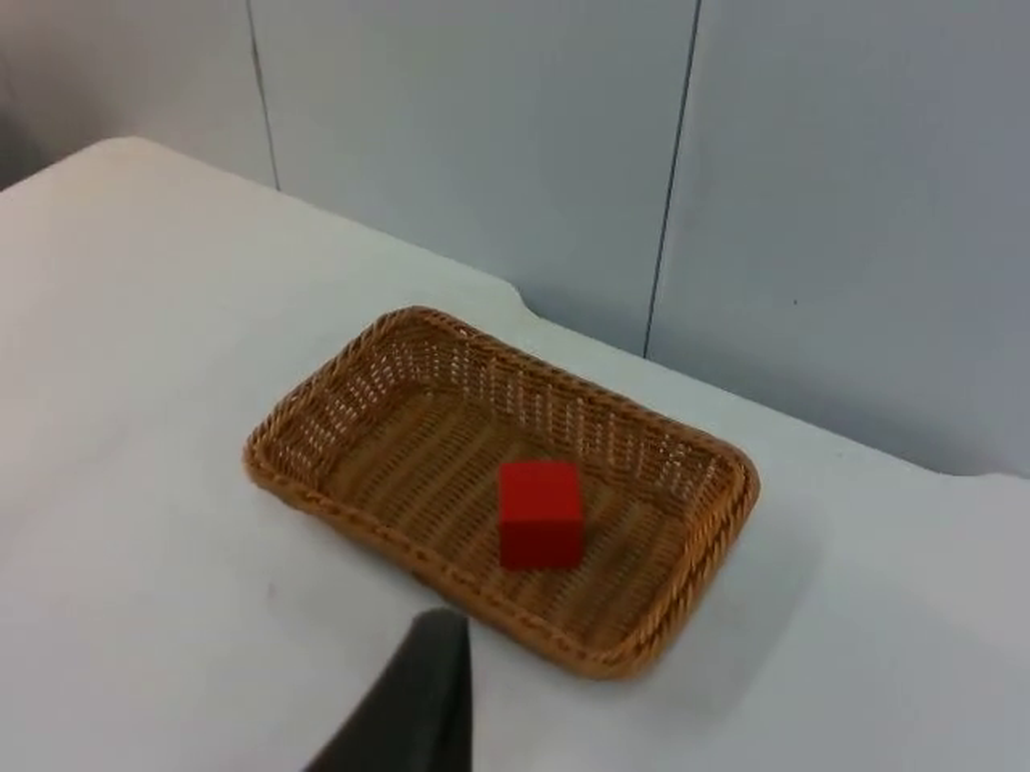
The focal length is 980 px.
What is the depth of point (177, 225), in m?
0.903
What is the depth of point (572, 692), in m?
0.563
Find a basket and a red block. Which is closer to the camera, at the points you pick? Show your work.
Basket: at (388, 446), depth ≈ 69.1 cm
Red block: at (541, 513), depth ≈ 57.6 cm
Depths: 57.6 < 69.1
Answer: red block
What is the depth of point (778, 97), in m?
0.636
